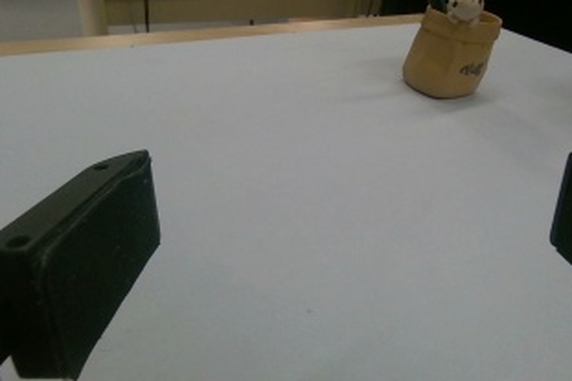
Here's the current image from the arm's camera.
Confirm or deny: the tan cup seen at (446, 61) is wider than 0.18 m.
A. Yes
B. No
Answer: B
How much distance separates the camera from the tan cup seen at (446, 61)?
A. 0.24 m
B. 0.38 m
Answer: B
